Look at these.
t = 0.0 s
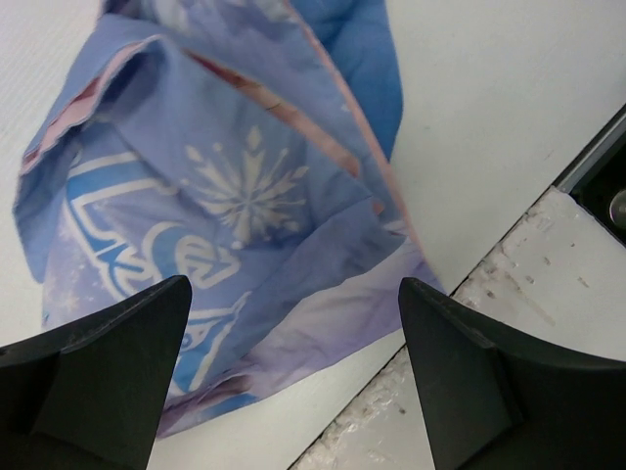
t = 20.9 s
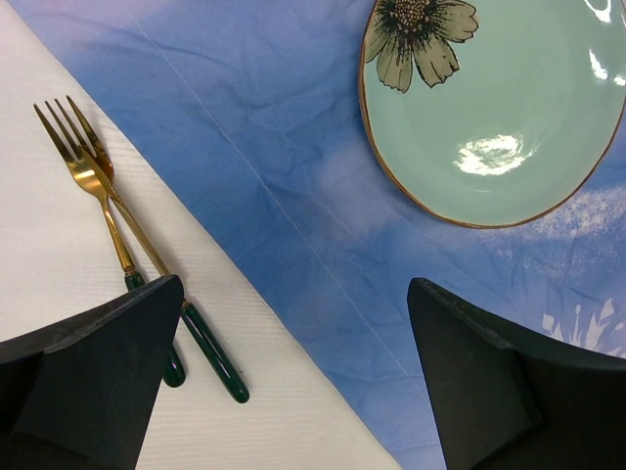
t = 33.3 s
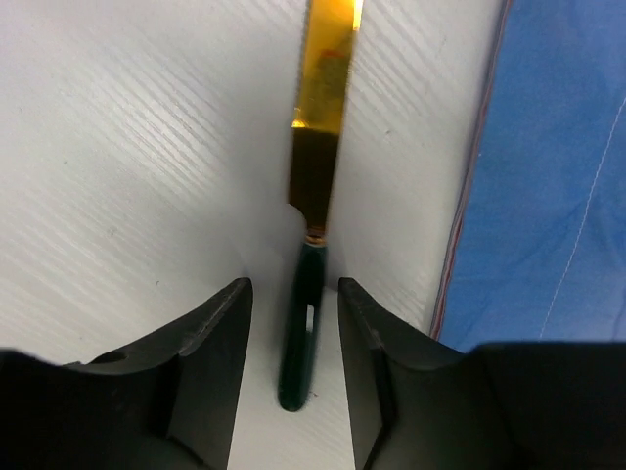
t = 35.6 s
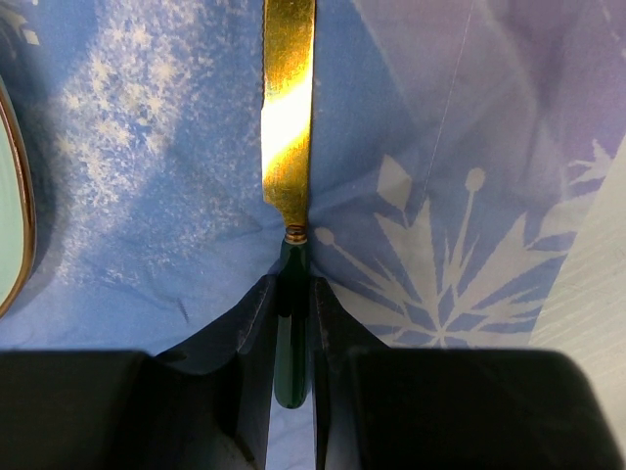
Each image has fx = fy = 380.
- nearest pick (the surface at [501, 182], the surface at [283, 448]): The surface at [501, 182].
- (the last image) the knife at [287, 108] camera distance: 0.118 metres.
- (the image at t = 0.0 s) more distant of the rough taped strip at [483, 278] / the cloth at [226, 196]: The rough taped strip.
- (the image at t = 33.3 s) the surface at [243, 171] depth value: 0.129 metres.
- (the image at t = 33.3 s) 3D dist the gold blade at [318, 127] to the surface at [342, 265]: 0.052 metres.
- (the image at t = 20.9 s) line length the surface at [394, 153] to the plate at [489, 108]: 0.079 metres.
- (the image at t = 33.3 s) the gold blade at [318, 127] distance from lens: 0.123 metres.
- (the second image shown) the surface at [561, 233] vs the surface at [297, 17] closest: The surface at [297, 17].
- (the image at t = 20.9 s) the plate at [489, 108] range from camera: 0.267 metres.
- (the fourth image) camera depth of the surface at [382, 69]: 0.110 metres.
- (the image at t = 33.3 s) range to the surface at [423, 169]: 0.131 metres.
